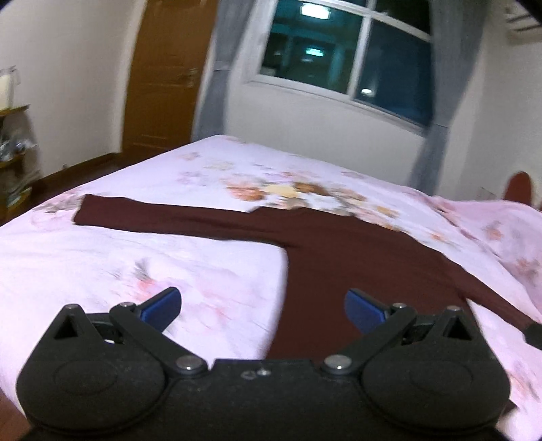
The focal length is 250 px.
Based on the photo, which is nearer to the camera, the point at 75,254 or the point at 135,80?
the point at 75,254

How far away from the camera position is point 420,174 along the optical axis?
1.764 metres

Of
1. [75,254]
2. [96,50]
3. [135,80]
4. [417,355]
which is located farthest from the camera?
[135,80]

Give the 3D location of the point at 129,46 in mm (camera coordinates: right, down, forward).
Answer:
(-1335, -1802, 1684)

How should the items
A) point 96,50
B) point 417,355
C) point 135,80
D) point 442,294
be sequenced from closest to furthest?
point 417,355 → point 442,294 → point 96,50 → point 135,80

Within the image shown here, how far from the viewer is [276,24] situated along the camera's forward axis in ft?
5.264

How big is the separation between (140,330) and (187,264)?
0.292 m

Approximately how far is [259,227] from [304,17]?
6.928ft

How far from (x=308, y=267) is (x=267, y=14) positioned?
7.262 ft

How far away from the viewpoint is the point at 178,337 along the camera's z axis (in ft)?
0.794

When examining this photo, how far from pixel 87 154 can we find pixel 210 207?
2.165 m

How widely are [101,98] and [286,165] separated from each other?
2.028m

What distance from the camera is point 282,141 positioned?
78.57 inches

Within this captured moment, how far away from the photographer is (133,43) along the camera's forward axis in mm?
1687

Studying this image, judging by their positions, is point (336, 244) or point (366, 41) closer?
point (336, 244)

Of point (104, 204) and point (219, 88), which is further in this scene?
point (219, 88)

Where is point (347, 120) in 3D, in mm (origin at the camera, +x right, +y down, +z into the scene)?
(668, -898, 1845)

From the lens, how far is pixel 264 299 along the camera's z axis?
1.071 feet

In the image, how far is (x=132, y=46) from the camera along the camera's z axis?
1697mm

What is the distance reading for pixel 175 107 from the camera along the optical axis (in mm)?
1952

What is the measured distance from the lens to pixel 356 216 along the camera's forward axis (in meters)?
0.669

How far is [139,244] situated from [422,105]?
2316mm

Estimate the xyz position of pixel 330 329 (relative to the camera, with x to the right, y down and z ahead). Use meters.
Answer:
(0.081, 0.124, 0.293)
